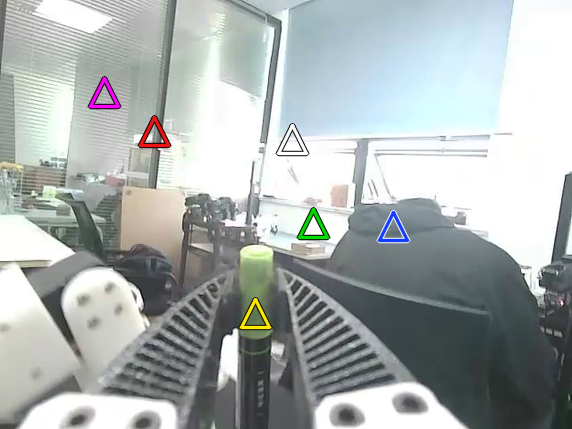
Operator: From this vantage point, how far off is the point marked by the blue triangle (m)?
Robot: Somewhere near 1.0 metres.
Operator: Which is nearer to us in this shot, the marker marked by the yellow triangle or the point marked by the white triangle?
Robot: The marker marked by the yellow triangle is closest.
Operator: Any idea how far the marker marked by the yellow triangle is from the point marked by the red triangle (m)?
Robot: Roughly 3.1 metres.
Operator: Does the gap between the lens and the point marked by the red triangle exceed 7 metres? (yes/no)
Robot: No.
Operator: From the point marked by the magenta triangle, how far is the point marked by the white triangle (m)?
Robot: About 1.5 metres, straight-line.
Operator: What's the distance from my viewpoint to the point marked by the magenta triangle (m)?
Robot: I'd say 2.8 metres.
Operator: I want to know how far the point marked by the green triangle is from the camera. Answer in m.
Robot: Roughly 3.1 metres.
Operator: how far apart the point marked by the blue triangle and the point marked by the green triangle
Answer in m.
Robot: Around 2.0 metres, point to point.
